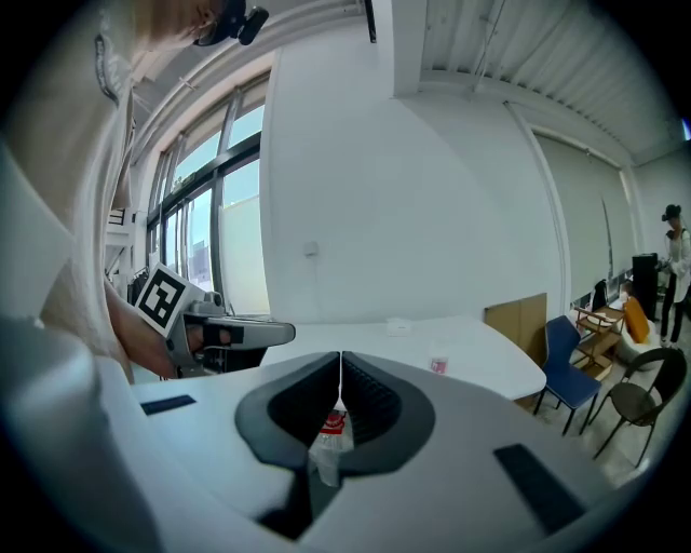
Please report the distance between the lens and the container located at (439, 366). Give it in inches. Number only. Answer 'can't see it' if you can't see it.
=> 13.2
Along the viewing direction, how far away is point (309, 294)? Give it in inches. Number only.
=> 41.2
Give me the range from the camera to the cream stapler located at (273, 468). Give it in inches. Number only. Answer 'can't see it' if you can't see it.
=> can't see it
